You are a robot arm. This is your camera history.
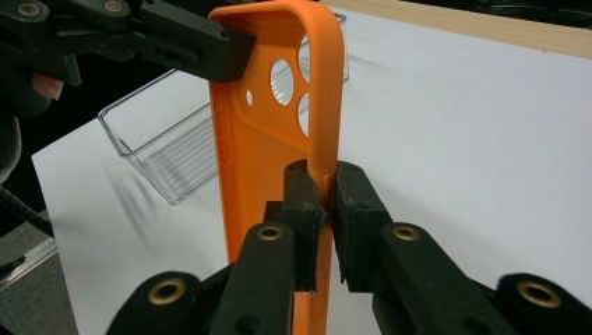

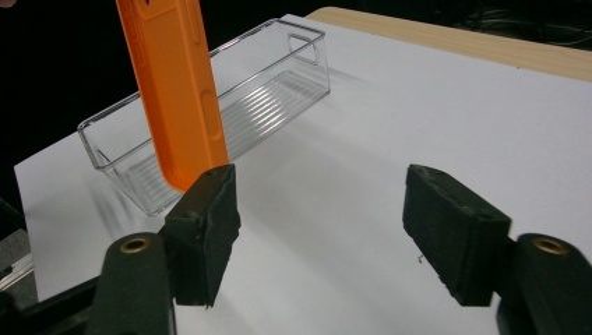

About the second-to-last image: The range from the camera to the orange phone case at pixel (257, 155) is 5.0 inches.
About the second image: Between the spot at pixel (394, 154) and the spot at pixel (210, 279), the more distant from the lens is the spot at pixel (394, 154).
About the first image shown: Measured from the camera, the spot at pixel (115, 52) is 4.4 inches away.
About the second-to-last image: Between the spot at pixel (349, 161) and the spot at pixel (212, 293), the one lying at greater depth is the spot at pixel (349, 161).
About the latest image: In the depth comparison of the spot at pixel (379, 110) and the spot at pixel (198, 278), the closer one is the spot at pixel (198, 278).
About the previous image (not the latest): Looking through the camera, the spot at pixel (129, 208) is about 12.0 inches away.
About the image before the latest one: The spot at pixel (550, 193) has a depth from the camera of 8.6 inches.
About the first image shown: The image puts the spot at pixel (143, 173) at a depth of 10.7 inches.
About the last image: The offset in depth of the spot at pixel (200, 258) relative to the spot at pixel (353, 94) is -11.4 inches.
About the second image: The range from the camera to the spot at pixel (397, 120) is 12.4 inches.
